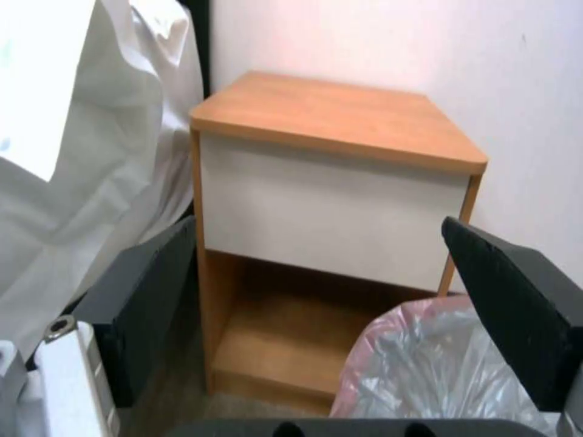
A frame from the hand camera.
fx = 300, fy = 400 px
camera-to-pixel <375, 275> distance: 44.3 centimetres
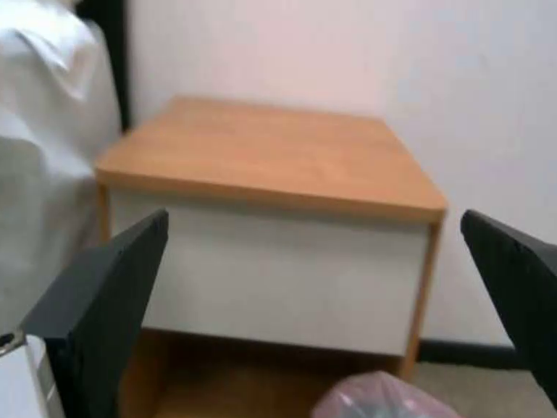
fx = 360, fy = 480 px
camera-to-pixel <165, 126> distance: 51.0 centimetres
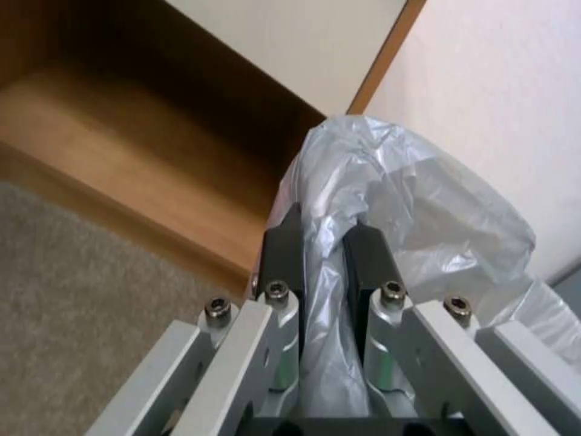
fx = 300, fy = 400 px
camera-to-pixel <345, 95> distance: 26.7 centimetres
